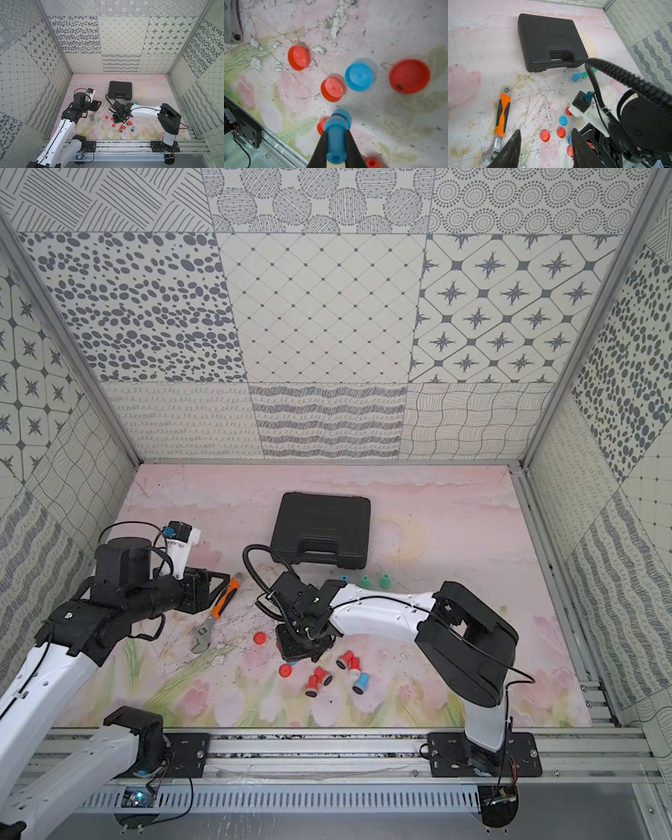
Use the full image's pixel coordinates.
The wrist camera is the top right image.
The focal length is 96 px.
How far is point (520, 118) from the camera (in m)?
0.27
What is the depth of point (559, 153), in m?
0.27
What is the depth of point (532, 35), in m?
0.30
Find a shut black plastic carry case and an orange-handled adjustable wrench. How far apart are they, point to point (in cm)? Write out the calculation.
Shut black plastic carry case: pixel (551, 40), depth ≈ 32.1 cm
Orange-handled adjustable wrench: pixel (501, 115), depth ≈ 24.5 cm
Difference in the image plane ≈ 24.7 cm
Depth difference = 32.1 - 24.5 = 7.6 cm
Total distance = √(difference in the image plane² + depth difference²) = √(24.7² + 7.6²) = 25.8 cm
